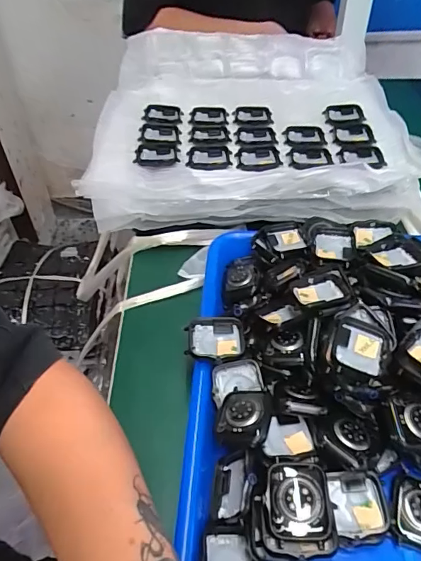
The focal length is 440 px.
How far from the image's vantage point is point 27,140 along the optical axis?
156.9 cm

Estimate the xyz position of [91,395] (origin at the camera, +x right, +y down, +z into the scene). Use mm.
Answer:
(-82, 79, 302)

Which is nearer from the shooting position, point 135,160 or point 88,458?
point 88,458

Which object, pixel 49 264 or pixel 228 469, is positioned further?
pixel 49 264

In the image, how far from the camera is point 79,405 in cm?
28.6

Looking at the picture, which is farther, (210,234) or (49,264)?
(49,264)

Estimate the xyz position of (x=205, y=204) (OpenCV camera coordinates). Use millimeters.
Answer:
(-5, -78, 455)

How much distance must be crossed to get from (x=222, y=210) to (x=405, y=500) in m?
0.302

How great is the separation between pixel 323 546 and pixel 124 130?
46.7 centimetres

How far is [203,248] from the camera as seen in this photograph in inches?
18.58

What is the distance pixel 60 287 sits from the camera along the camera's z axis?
44.30 inches

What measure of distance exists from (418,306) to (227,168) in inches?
9.27

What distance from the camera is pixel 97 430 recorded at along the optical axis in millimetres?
273

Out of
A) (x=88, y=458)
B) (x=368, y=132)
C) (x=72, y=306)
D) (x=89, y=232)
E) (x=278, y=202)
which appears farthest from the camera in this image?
(x=89, y=232)

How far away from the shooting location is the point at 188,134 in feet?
1.734

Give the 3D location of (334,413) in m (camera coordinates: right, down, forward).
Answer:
(0.086, 0.092, 0.306)

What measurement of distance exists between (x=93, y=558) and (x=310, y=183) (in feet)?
1.173

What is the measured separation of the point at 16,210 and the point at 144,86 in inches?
32.01

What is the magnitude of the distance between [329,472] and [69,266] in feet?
3.330

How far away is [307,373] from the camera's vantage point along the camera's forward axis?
33.0 centimetres

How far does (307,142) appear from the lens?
507 millimetres

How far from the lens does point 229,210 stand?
46.4cm

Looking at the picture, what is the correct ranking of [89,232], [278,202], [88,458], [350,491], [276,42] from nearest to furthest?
1. [88,458]
2. [350,491]
3. [278,202]
4. [276,42]
5. [89,232]
